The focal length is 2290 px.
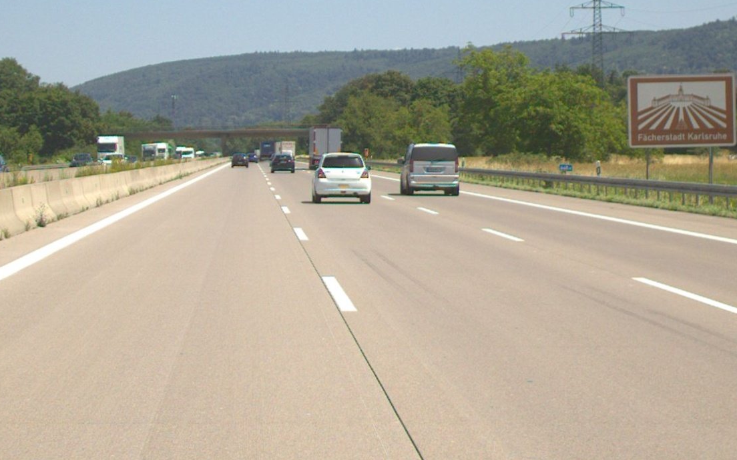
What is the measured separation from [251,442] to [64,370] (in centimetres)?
414

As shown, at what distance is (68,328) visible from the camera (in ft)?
64.7

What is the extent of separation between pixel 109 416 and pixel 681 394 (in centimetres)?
379

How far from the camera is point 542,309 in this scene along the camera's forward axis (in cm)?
2239

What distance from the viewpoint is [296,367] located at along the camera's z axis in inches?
638

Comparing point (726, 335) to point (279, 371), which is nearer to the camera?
point (279, 371)

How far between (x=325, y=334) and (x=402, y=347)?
4.35 feet

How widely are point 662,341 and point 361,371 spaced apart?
151 inches

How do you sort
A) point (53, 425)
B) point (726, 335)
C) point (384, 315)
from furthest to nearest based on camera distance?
1. point (384, 315)
2. point (726, 335)
3. point (53, 425)

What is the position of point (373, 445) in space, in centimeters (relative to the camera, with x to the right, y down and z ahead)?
(3, 112, 1203)

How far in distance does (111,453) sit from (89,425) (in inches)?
48.9

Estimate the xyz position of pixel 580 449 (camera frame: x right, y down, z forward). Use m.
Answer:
(1.10, 1.13, 11.87)

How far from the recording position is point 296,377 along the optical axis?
1555 cm

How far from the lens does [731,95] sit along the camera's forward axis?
77.0 meters

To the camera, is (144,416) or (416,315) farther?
(416,315)

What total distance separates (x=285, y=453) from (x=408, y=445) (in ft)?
2.74

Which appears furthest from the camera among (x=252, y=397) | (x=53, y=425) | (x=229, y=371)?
(x=229, y=371)

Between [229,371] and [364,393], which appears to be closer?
[364,393]

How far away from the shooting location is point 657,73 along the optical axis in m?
76.7

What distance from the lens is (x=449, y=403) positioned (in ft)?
46.2

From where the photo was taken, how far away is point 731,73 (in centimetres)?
7705

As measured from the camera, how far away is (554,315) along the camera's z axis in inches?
855

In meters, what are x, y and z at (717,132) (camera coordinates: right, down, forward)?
(11.75, -3.28, 77.10)
